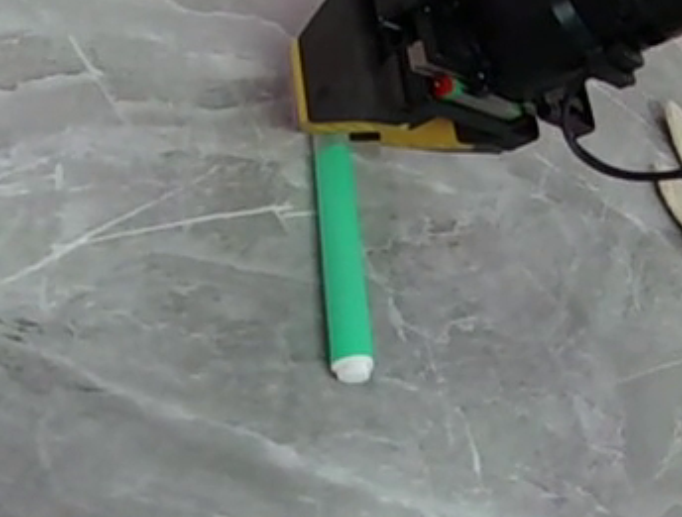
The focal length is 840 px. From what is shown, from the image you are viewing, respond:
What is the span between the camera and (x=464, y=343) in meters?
0.337

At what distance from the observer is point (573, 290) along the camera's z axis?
383 millimetres

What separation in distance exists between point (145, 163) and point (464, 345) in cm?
14.6

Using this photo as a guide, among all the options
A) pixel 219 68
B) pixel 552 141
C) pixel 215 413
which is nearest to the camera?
pixel 215 413

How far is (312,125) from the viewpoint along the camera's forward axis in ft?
1.048

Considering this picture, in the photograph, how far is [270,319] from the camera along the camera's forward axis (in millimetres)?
301

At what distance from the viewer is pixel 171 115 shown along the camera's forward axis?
32.6cm

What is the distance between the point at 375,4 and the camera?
0.900 feet

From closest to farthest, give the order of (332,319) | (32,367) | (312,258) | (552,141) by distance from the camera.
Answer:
1. (32,367)
2. (332,319)
3. (312,258)
4. (552,141)

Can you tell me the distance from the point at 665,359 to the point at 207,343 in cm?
23.3

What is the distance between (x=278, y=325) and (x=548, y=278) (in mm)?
141

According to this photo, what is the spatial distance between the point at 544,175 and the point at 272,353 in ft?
0.623

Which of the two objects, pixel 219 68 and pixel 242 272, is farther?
pixel 219 68

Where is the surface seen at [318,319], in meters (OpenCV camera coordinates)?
(-0.009, 0.023, 0.310)

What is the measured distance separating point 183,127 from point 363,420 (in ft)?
0.442

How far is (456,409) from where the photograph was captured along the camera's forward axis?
0.319 meters

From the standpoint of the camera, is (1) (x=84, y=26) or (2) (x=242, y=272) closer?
(2) (x=242, y=272)

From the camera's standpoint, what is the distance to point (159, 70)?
0.336 metres

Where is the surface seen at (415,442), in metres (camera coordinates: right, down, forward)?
(0.027, 0.068, 0.303)

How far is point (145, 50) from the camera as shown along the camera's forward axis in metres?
0.338

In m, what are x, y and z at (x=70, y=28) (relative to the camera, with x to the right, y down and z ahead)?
(-0.113, -0.099, 0.326)

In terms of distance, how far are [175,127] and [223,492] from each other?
0.144m

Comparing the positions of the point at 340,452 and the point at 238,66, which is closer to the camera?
the point at 340,452
